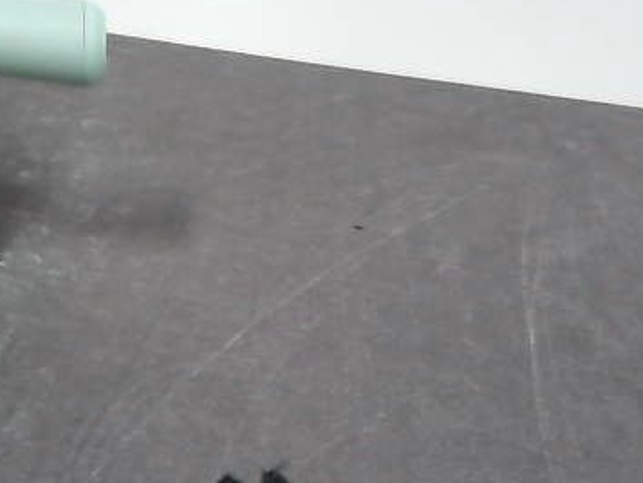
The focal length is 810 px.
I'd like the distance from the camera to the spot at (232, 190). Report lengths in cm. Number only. 47.4
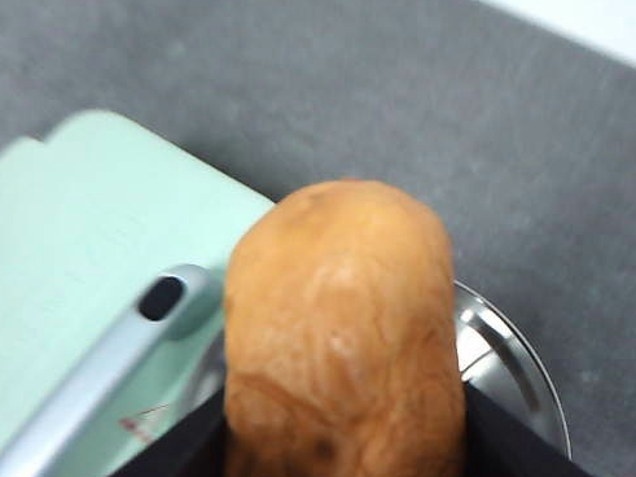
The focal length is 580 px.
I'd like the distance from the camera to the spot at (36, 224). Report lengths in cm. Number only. 33.2
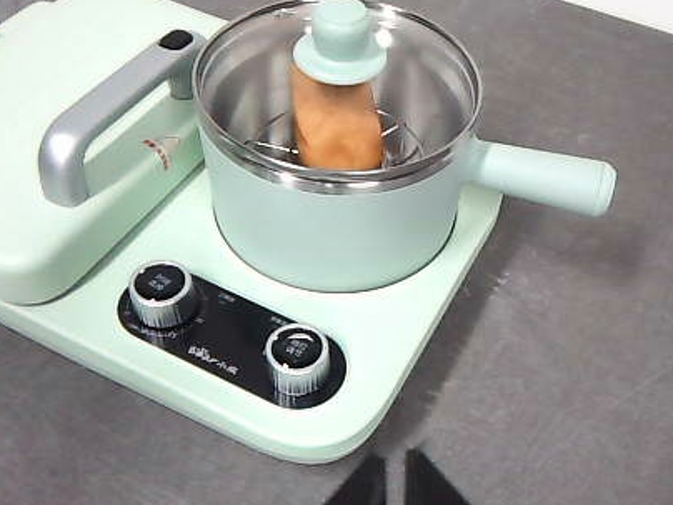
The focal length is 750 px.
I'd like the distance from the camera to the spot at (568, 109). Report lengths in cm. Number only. 64.4
